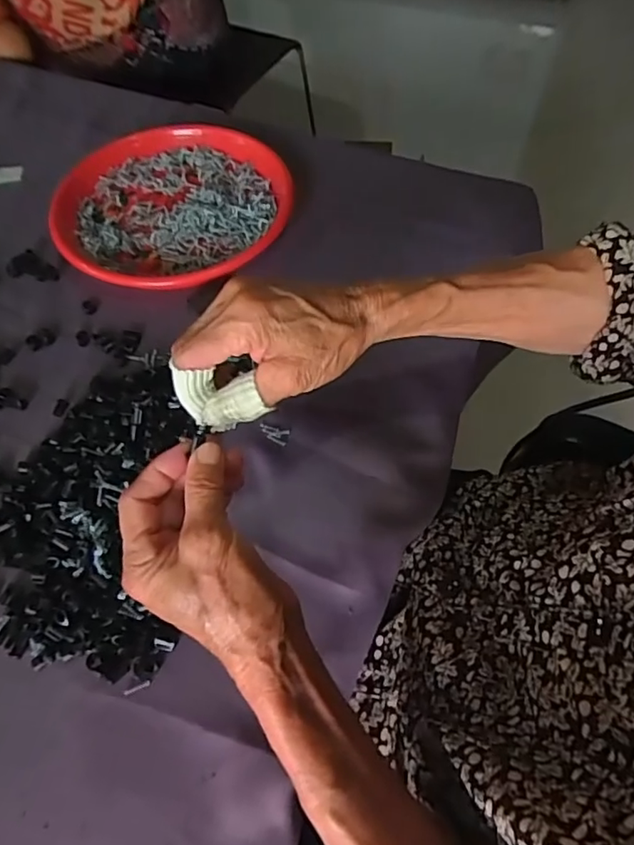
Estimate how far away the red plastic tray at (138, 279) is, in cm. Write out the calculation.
Edges: (49, 207), (292, 207)
Real span ≈ 25.1 cm
Span in the image = 292 − 49 = 243 px
Focal length ≈ 560 px
Distance from the camera = focal length × real span ÷ span in the image = 560 × 25.1 ÷ 243 = 57.8 cm
